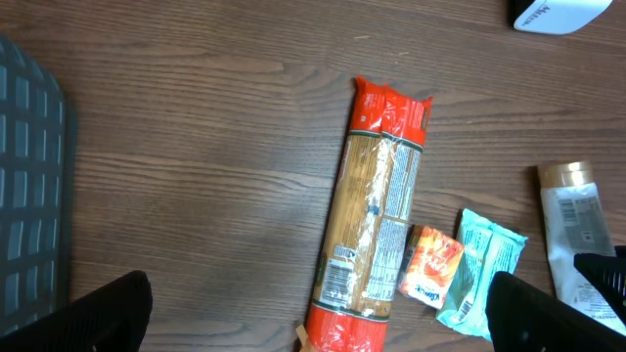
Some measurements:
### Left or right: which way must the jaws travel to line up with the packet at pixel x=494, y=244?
right

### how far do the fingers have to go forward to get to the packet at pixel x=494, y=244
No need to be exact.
about 21 centimeters

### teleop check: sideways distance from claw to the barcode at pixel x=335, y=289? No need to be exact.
right by 2 centimeters

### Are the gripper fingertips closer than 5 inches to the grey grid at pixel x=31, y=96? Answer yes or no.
no

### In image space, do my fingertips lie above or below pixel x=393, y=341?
above

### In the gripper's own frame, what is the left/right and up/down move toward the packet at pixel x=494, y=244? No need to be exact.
right by 20 centimeters and down by 15 centimeters

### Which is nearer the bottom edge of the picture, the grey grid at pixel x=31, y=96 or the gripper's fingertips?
the gripper's fingertips

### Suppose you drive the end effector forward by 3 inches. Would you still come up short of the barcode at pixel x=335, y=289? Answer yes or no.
yes

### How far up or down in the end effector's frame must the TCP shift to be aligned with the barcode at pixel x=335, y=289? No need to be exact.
down by 17 centimeters

